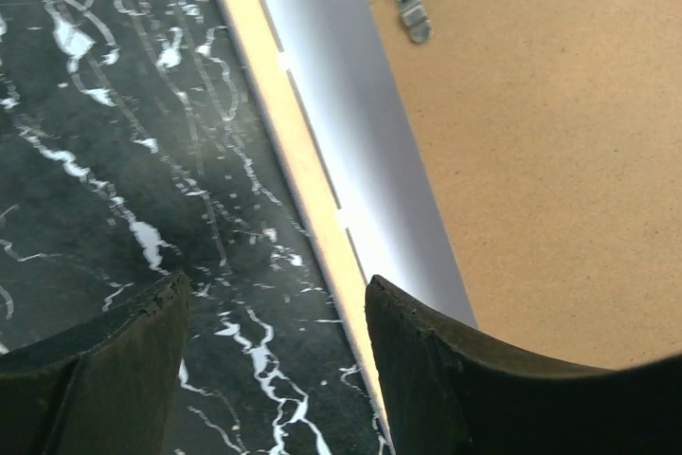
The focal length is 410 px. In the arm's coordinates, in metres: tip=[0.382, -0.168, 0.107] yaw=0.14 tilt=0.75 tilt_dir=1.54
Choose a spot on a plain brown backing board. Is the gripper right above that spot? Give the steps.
Plain brown backing board: at (545, 84)
Spot straight below the gripper: (253, 240)
Offset right in the picture ≈ 0.177 m
Offset up in the picture ≈ 0.093 m
Picture right, in the arm's axes = (cos(yaw), sin(yaw)) = (cos(0.14), sin(0.14)) = (0.990, 0.140)
Picture up, in the arm's axes = (-sin(yaw), cos(yaw)) = (-0.140, 0.990)
Move = offset right × picture right + offset up × picture up = 0.177 × (0.990, 0.140) + 0.093 × (-0.140, 0.990) = (0.162, 0.117) m
New position = tip + move = (0.382, -0.168) + (0.162, 0.117) = (0.544, -0.051) m
Length of the move = √(0.162² + 0.117²) = 0.200 m
Lined up (within 0.02 m)? 0.200 ≥ 0.02, so no
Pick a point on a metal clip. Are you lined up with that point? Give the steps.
Metal clip: at (416, 23)
Spot straight below the gripper: (253, 240)
Offset right in the picture ≈ 0.092 m
Offset up in the picture ≈ 0.123 m
Picture right, in the arm's axes = (cos(yaw), sin(yaw)) = (cos(0.14), sin(0.14)) = (0.990, 0.140)
Picture up, in the arm's axes = (-sin(yaw), cos(yaw)) = (-0.140, 0.990)
Move = offset right × picture right + offset up × picture up = 0.092 × (0.990, 0.140) + 0.123 × (-0.140, 0.990) = (0.074, 0.135) m
New position = tip + move = (0.382, -0.168) + (0.074, 0.135) = (0.456, -0.033) m
Length of the move = √(0.074² + 0.135²) = 0.154 m
Lined up (within 0.02 m)? 0.154 ≥ 0.02, so no
